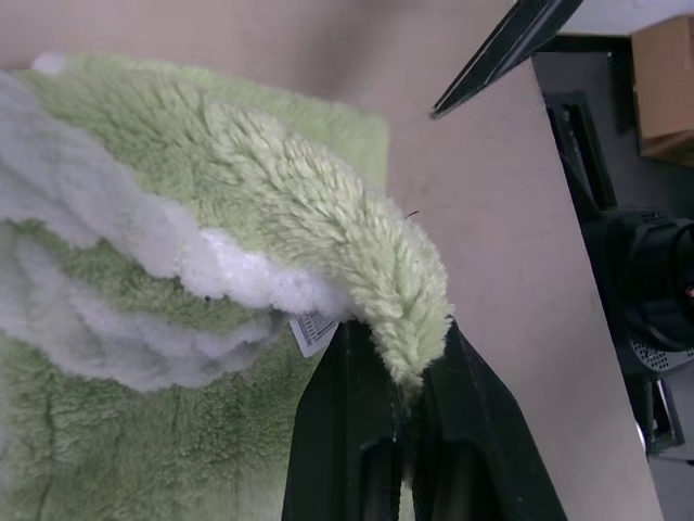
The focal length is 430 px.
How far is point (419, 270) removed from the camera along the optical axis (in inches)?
2.73

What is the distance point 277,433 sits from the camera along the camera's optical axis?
0.312ft

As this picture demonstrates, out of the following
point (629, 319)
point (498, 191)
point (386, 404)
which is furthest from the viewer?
point (629, 319)

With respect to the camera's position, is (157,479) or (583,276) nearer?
(157,479)

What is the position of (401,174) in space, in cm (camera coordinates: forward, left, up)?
(19.8, -2.5, 4.1)

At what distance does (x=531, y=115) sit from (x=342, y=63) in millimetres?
112

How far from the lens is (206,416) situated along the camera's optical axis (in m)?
0.090

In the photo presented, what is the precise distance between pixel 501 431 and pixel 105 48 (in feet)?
0.594

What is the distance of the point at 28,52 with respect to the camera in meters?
0.149

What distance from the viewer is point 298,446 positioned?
0.061 meters

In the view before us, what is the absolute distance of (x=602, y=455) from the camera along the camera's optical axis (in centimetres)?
21.1

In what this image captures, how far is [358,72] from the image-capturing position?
0.199 meters

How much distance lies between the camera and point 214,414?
9.1cm

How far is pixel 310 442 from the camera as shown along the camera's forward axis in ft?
0.202

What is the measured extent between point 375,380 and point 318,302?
16 millimetres

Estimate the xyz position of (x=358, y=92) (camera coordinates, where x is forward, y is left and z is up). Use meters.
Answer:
(0.197, -0.005, 0.078)

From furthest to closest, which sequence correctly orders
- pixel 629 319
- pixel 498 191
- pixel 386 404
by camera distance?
1. pixel 629 319
2. pixel 498 191
3. pixel 386 404

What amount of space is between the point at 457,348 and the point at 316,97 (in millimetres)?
149

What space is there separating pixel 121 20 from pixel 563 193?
22.3 cm

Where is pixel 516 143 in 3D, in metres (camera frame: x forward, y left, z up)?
(0.227, -0.090, 0.063)

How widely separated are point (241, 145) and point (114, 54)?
0.127m

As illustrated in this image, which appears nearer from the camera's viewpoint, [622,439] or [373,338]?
[373,338]

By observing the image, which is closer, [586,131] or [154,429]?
[154,429]
